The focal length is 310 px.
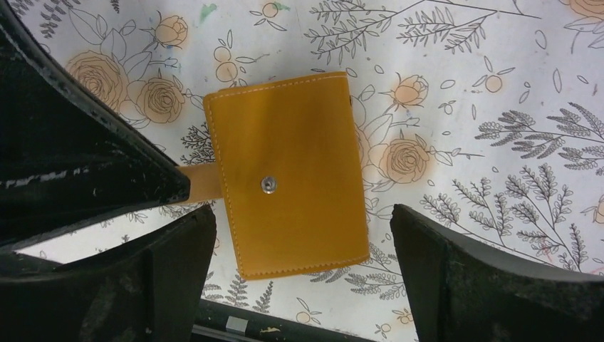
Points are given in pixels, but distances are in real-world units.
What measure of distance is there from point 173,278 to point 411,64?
6.21 inches

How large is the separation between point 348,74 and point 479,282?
0.130m

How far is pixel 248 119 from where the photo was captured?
0.521ft

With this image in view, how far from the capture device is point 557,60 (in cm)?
16.9

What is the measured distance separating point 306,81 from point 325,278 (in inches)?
4.59

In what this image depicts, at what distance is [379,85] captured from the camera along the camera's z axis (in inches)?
6.85

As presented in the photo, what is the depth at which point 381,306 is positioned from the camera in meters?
0.190

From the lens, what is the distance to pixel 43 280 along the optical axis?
0.054m

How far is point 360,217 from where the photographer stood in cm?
16.9

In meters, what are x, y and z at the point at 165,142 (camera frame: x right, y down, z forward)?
(-0.083, -0.019, 0.182)

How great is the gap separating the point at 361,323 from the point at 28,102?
19.4 cm

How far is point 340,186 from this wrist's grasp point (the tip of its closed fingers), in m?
0.028

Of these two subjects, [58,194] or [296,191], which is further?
[296,191]

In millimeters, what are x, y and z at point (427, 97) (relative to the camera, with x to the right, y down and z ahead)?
(69, -44, 174)

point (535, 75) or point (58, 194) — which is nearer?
point (58, 194)

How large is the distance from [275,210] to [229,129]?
0.049m

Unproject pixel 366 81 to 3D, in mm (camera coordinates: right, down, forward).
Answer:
(35, -53, 174)

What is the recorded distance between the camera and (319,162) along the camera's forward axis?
0.163m

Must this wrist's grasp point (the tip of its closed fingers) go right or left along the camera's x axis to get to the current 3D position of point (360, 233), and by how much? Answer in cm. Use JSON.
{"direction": "right", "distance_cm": 3.1}

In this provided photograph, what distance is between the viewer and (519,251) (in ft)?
0.599

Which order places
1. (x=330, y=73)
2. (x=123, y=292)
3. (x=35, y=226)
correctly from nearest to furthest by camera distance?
(x=123, y=292) < (x=35, y=226) < (x=330, y=73)

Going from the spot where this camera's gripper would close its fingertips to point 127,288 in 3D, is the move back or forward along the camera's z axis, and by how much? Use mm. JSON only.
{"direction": "back", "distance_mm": 72}

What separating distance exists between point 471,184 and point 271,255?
12.2 centimetres

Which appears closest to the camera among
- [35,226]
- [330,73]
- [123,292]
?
[123,292]

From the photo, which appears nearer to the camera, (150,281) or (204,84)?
(150,281)

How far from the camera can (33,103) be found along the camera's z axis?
0.097m

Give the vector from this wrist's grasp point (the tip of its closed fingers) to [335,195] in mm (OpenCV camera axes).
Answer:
(17, -7, 17)
